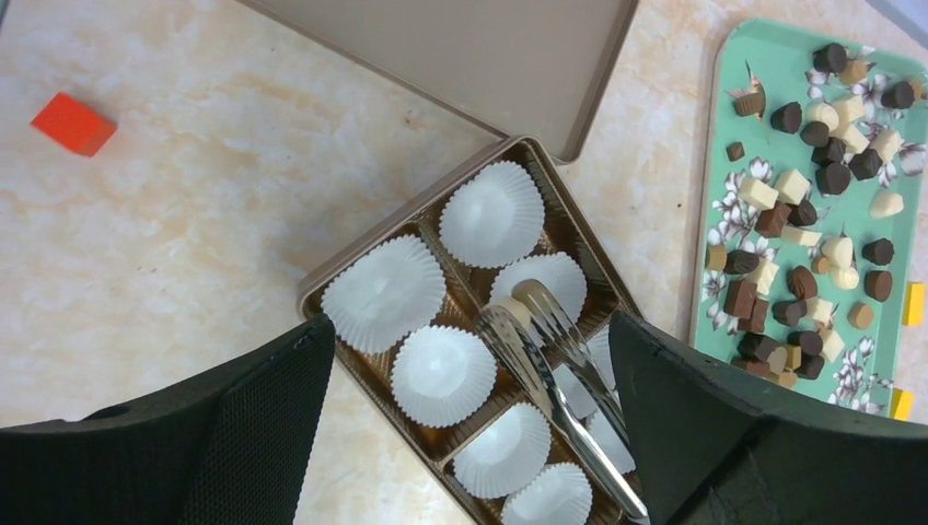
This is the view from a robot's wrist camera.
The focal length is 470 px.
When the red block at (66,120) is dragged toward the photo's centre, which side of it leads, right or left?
Right.
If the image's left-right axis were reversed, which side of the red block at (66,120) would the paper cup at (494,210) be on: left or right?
Left.
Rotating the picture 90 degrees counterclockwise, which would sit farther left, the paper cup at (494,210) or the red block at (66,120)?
The red block.
